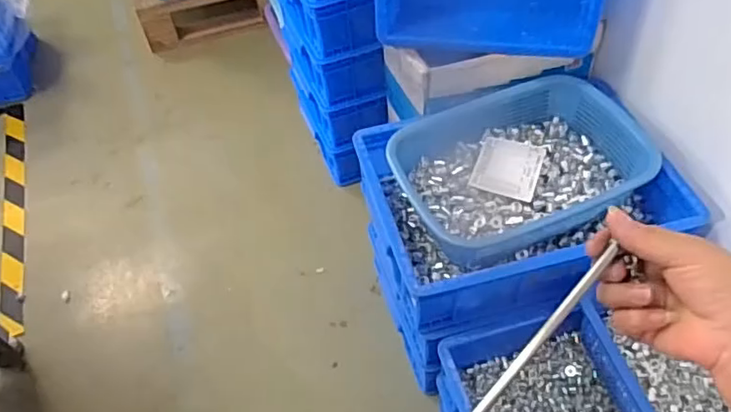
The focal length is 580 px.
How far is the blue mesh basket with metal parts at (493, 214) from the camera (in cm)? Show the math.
Edges: (413, 209), (636, 121)
True size ≈ 34.9 cm
Size in pixels = √((636 − 413)² + (209 − 121)²) = 240 px
Distance from the camera = focal length × true size / size in pixels = 580 × 34.9 / 240 = 84.3 cm
